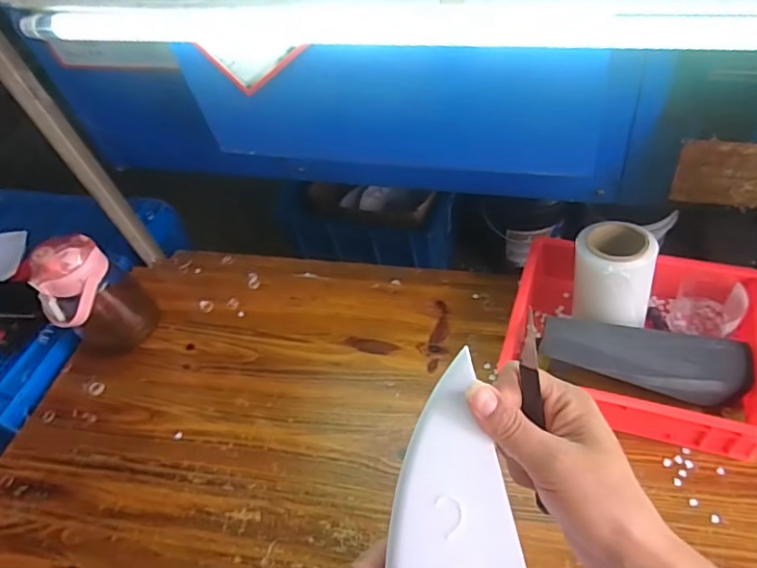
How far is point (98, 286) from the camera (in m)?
0.815
